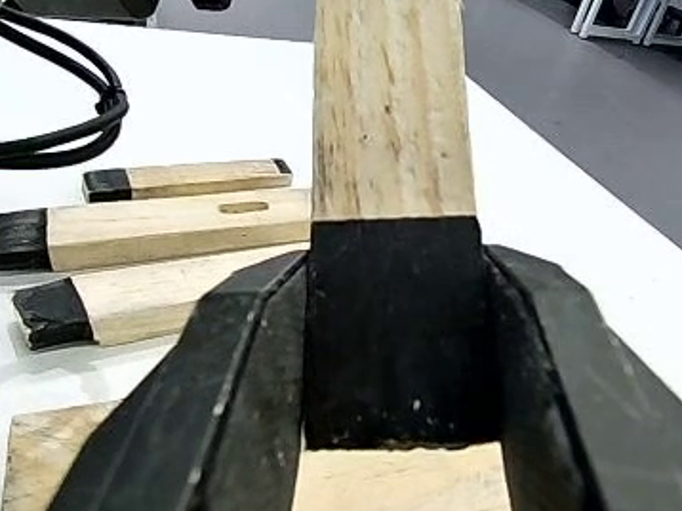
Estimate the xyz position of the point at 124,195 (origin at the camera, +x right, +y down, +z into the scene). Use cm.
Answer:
(-14.1, -4.0, 39.8)

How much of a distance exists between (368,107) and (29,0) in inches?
4.15

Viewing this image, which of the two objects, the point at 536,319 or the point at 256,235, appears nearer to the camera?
the point at 536,319

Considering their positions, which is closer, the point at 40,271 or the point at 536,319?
the point at 536,319

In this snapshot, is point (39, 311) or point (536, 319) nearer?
point (536, 319)

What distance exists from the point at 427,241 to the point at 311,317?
22mm

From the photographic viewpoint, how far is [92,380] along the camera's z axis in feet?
0.922

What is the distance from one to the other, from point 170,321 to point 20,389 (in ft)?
0.219

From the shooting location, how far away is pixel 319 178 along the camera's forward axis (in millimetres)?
99

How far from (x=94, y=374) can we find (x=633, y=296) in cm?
34.9

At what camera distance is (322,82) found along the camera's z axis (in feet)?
0.345

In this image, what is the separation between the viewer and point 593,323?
6.8cm

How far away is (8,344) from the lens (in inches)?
11.47

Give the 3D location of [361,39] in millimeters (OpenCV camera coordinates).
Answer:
(4, -40, 106)

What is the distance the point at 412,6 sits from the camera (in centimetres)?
10.7

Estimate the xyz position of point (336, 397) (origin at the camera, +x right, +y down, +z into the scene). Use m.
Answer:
(-0.001, 0.021, 0.086)

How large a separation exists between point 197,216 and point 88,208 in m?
0.060

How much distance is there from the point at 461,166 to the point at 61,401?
23.7cm

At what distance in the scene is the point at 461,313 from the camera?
87mm

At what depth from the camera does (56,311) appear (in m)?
0.283

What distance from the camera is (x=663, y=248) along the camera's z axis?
0.469 metres
